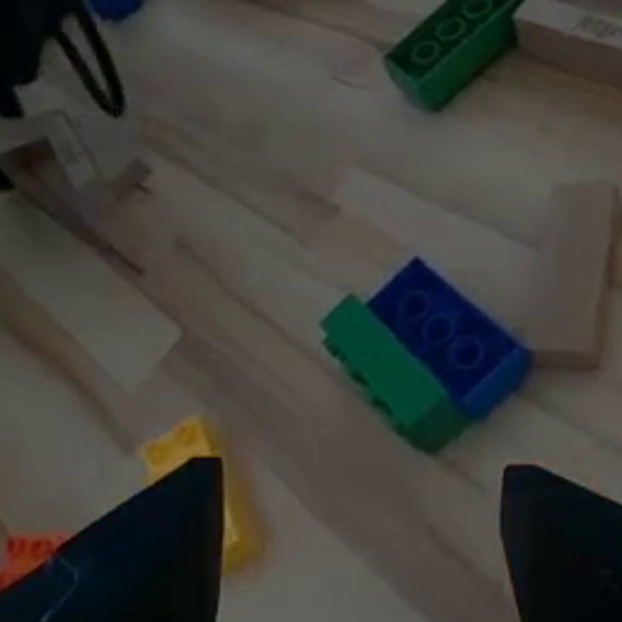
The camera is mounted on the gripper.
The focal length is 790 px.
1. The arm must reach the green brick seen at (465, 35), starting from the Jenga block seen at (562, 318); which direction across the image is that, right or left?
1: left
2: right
1
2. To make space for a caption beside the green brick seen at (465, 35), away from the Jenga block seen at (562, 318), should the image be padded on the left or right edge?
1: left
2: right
1
